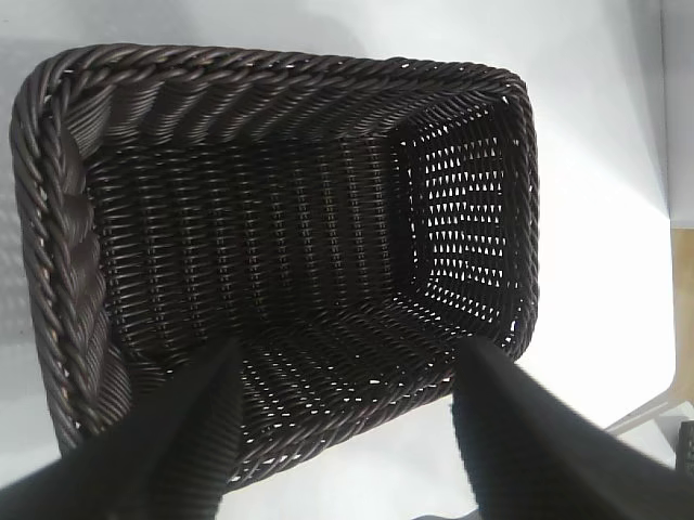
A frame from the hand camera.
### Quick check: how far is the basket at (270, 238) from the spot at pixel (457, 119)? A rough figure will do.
Around 147mm.

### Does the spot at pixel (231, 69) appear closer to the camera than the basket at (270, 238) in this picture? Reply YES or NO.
YES

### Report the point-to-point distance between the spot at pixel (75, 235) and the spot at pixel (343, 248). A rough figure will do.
Roughly 194mm.

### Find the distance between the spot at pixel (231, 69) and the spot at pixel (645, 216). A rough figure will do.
Straight line: 558mm.

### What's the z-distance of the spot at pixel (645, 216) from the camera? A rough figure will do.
About 641mm.

